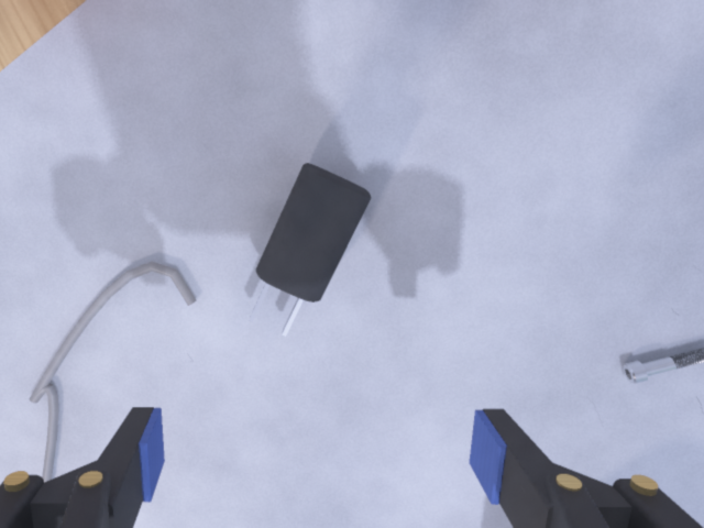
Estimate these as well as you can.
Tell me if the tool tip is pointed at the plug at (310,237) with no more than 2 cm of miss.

No.

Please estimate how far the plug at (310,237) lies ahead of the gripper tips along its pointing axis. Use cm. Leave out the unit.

4.1

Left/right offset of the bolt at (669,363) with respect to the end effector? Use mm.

right 129

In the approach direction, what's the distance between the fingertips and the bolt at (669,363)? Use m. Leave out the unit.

0.050

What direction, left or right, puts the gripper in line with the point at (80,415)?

left

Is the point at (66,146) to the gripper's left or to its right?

left

